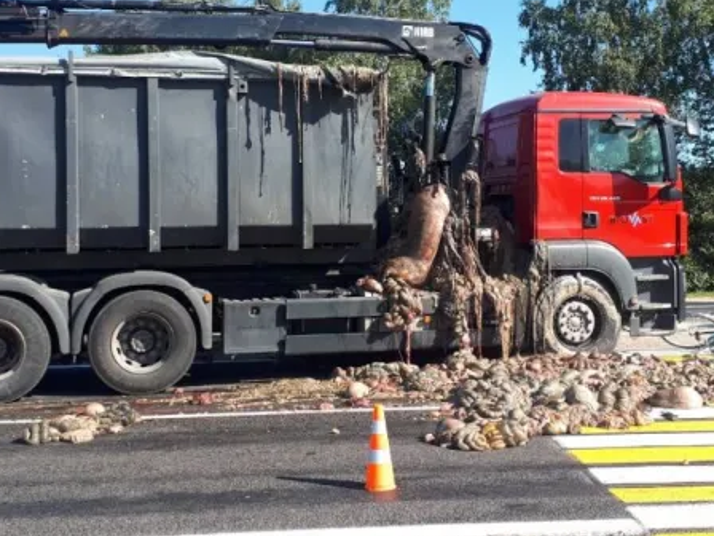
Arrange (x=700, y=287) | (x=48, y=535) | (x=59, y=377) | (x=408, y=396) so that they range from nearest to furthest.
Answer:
(x=48, y=535) < (x=408, y=396) < (x=59, y=377) < (x=700, y=287)

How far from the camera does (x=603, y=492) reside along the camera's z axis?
595 centimetres

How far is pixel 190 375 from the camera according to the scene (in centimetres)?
1118

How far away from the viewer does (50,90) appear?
31.0 ft

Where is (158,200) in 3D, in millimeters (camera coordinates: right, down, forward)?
(-1976, -678, 9632)

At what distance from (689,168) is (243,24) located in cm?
2417

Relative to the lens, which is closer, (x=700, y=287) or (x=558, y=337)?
(x=558, y=337)

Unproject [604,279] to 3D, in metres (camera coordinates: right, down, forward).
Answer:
(2.79, 0.13, 10.75)

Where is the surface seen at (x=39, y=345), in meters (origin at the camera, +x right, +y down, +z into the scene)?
(-3.08, 0.74, 9.45)

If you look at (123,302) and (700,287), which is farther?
(700,287)

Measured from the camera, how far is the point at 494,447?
7183 millimetres

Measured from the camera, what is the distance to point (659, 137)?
10902 mm

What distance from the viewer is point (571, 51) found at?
3142cm

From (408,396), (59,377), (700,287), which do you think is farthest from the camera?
(700,287)

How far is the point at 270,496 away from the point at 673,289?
6.55 metres

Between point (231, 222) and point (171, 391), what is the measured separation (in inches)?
72.9

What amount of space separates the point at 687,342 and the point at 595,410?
6.26m

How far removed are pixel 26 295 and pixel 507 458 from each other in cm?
513

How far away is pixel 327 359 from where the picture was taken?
11.5 metres

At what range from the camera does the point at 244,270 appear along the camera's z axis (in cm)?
1035

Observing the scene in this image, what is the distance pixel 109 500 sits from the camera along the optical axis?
6085 millimetres

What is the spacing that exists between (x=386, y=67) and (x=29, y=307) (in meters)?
4.44
